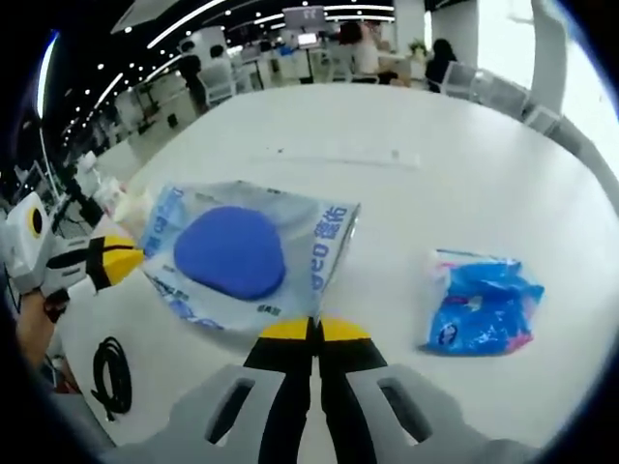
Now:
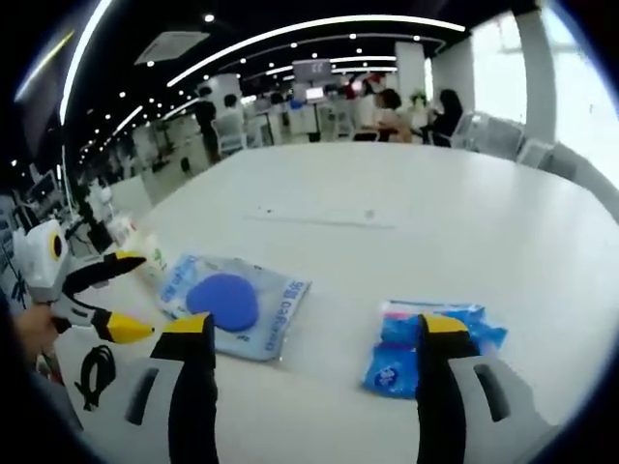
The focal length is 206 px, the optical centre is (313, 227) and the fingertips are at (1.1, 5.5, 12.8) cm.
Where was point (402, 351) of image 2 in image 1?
[460, 305]
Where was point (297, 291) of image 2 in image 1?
[337, 224]
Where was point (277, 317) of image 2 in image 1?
[310, 276]
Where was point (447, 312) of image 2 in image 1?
[490, 265]
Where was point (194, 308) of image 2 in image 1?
[188, 267]
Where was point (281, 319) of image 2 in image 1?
[316, 279]
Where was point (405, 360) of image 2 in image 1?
[463, 315]
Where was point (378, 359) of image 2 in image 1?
[439, 315]
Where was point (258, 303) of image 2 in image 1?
[283, 250]
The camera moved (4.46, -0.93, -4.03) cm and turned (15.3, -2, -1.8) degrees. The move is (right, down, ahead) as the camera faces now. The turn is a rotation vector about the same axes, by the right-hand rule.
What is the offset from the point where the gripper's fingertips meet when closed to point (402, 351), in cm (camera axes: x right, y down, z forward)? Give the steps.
Match in image 1: (460, 305)
Lens distortion: too large to triangulate
Depth by eye ≈ 14.3 cm
Right of the camera ≈ 7.8 cm
Down from the camera ≈ 10.8 cm
Offset = (right, down, depth) - fingertips = (7.8, 10.8, 14.3) - (1.1, 5.5, 12.8) = (6.7, 5.3, 1.5) cm
Would closing now pinch that exact spot? no
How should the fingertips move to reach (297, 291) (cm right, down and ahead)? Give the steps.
Match in image 1: (337, 224)
Lens distortion: small
Without the rotation = (337, 224) rotated by (-15.3, 2, 1.8) degrees = (344, 281)
Parallax in x = 344 - 297 = 47 px
Pixels from centre = 344 - 313 = 31 px
Depth = (focal length × move right - pixels from centre × move ahead) / parallax = (206 × 4.46 - 31 × (-4.03)) / 47 = (918.76 - (-124.93)) / 47 = 1043.69 / 47 = 22.2 cm
Right of the camera ≈ -1.8 cm
Down from the camera ≈ 7.1 cm
Offset = (right, down, depth) - fingertips = (-1.8, 7.1, 22.2) - (1.1, 5.5, 12.8) = (-2.9, 1.6, 9.4) cm
Would closing now pinch that exact spot? no
